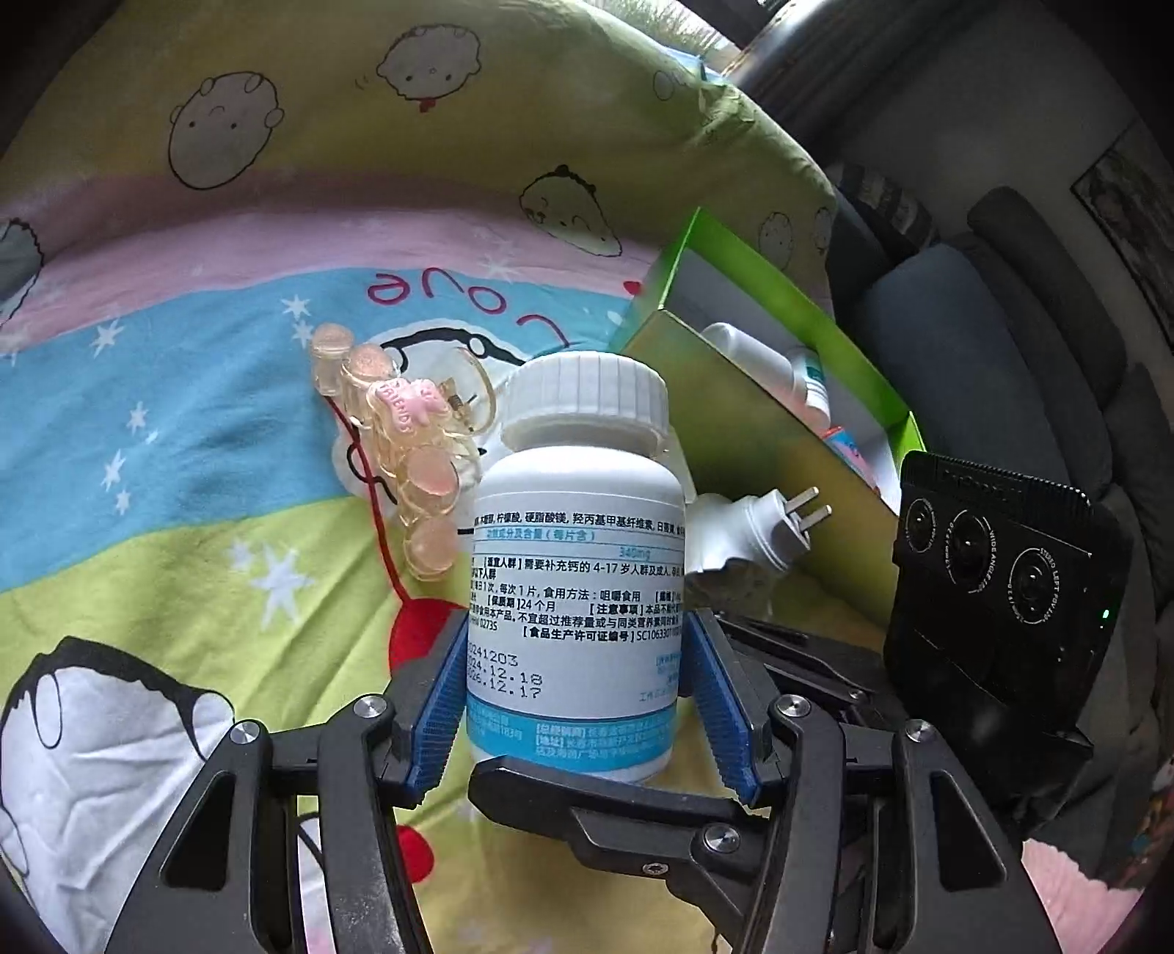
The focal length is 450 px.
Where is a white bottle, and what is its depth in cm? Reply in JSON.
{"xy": [580, 521], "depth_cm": 9.0}
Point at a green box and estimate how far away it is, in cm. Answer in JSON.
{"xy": [743, 445], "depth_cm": 20.2}
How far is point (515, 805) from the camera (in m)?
0.073
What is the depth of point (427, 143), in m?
0.226
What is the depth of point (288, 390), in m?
0.139
